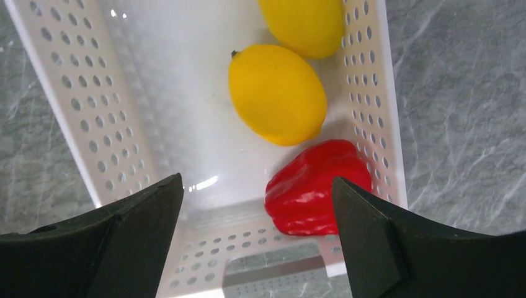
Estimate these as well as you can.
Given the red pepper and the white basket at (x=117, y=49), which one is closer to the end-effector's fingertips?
red pepper
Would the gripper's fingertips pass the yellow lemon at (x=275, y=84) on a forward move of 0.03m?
No.
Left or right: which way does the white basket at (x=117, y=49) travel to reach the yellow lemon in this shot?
right
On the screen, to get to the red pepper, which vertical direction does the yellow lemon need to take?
down
